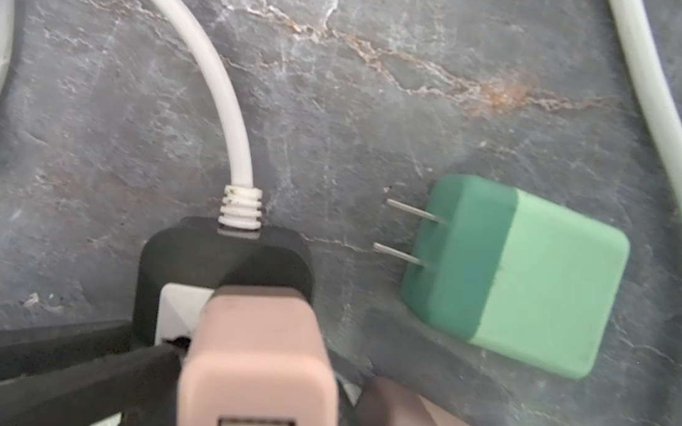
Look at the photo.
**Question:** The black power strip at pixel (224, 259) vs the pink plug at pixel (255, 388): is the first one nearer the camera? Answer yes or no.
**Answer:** no

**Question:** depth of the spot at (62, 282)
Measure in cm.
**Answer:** 13.4 cm

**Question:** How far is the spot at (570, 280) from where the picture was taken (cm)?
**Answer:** 12.8 cm

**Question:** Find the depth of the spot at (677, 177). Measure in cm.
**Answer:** 15.2 cm

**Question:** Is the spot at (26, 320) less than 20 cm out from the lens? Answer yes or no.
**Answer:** yes

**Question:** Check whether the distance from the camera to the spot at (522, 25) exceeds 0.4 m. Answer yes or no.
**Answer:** no

